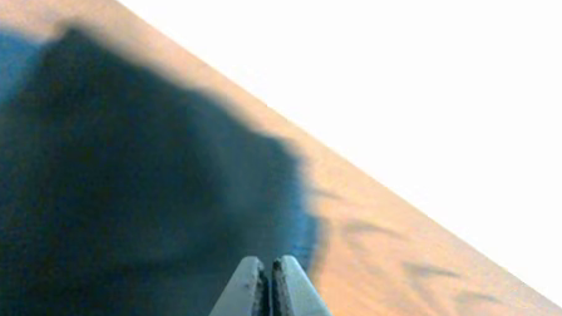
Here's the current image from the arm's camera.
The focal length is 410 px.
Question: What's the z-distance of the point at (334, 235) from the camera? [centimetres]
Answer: approximately 47.4 centimetres

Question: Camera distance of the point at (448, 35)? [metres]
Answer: approximately 0.370 metres

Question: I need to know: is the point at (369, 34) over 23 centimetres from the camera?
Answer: yes

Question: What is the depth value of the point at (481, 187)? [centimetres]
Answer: approximately 51.6 centimetres

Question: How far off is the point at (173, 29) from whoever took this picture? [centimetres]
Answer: approximately 43.7 centimetres

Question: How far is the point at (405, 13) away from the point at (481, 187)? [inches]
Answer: approximately 10.4 inches

